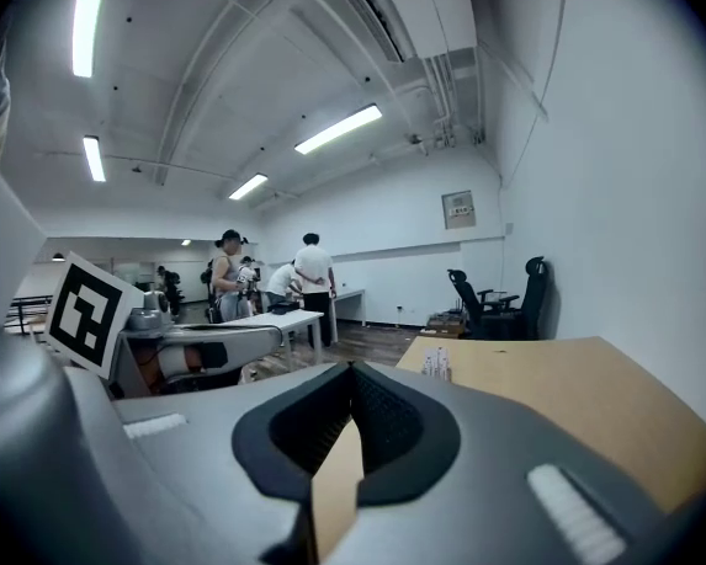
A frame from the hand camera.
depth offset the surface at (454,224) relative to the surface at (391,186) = -1.3 feet
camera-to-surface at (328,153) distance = 9.0 feet
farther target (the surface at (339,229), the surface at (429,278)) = The surface at (339,229)
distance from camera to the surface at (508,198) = 6.0 feet
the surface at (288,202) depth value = 13.7 feet
